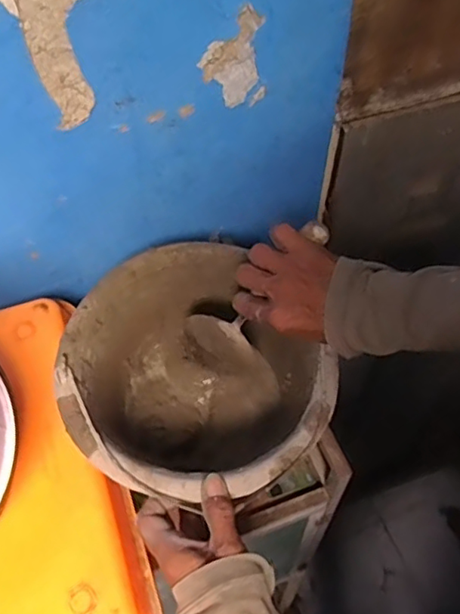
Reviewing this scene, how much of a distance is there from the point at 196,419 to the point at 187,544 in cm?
19.5

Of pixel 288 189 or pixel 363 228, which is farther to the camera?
pixel 363 228

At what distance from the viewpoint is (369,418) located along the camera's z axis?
219.2 cm

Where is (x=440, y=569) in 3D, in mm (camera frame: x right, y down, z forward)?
(749, 933, 2067)

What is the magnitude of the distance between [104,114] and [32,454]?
0.313 m

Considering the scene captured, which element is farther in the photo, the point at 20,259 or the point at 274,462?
the point at 20,259

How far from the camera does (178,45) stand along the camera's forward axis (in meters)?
0.484

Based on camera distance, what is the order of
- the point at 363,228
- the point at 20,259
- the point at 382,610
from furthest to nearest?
the point at 382,610
the point at 363,228
the point at 20,259

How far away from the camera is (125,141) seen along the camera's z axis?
0.539m

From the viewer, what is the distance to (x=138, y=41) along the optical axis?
46.7 cm

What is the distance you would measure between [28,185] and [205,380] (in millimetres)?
276

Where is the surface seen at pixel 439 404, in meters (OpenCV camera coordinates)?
(0.780, 0.363, 2.137)

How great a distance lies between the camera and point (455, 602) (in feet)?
6.622

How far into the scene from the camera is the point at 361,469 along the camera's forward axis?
218.8 centimetres

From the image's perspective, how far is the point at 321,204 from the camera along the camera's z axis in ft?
2.464

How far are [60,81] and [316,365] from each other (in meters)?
0.338

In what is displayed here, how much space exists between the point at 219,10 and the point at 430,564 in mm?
2114

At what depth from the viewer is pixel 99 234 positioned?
0.629 m

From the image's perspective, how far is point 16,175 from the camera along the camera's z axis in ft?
1.739

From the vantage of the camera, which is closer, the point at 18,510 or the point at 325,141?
the point at 18,510

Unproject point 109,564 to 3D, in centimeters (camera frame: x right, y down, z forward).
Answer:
(-9.8, 20.7, 46.1)

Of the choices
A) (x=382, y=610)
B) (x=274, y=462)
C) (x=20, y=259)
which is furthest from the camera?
(x=382, y=610)

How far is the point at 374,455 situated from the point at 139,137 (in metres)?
1.894
